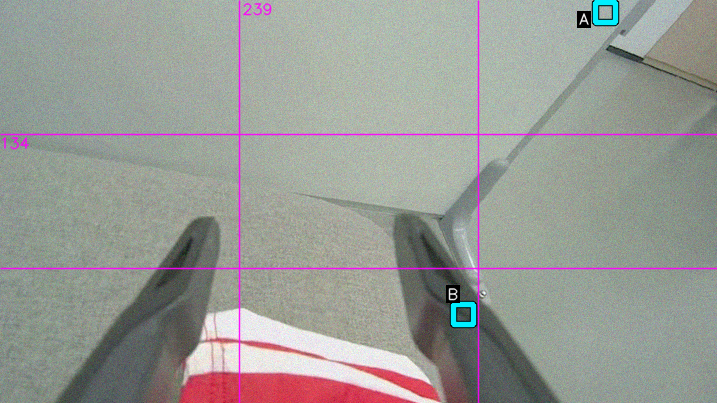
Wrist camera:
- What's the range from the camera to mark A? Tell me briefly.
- Mark A sits 69.1 centimeters from the camera.
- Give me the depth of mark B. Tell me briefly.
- The distance from the camera to mark B is 8.5 centimeters.
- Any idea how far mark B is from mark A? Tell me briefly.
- The distance separating mark B and mark A is roughly 75.5 centimeters.
